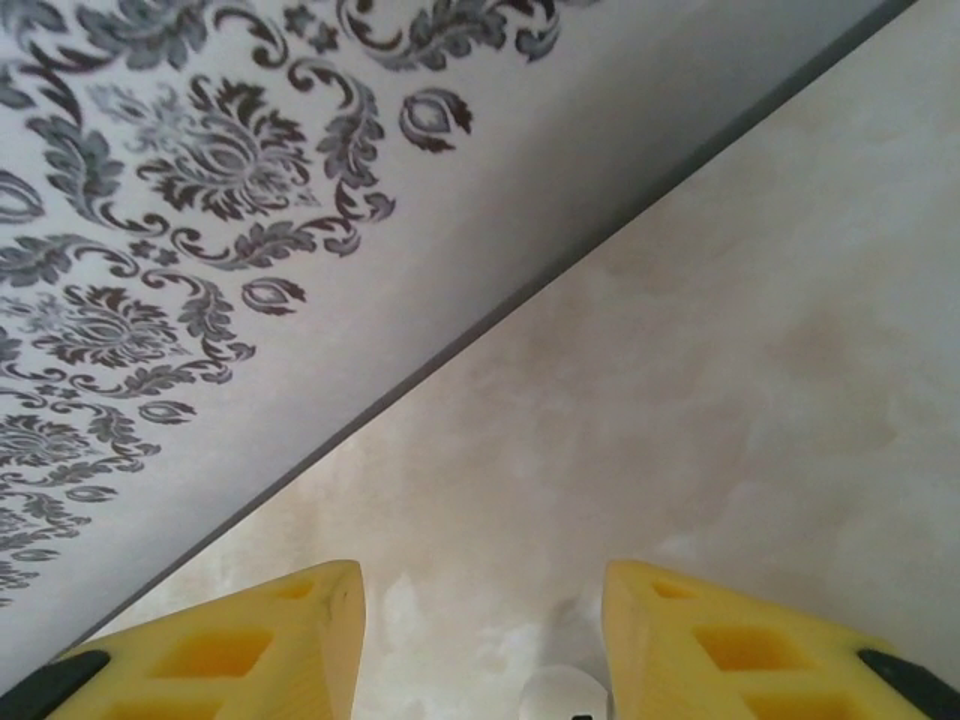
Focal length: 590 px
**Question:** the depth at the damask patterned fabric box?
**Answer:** 5.0 in.

